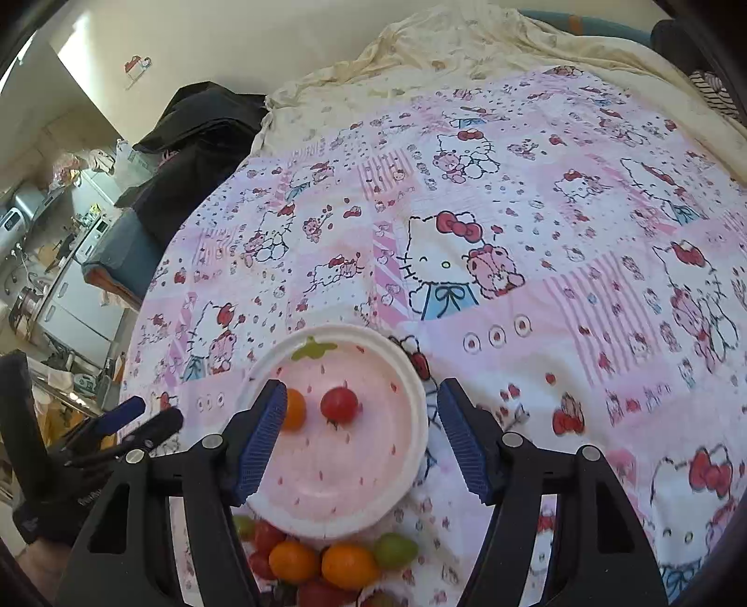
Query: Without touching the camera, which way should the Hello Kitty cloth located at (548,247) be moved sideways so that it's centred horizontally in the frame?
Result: left
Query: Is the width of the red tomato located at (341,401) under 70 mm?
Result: yep
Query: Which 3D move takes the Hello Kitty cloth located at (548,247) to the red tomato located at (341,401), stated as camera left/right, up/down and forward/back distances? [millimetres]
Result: left by 191 mm, then down by 134 mm, then forward by 11 mm
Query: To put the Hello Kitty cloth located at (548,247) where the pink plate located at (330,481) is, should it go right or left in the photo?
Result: left
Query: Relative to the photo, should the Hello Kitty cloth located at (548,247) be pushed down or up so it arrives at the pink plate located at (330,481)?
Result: down
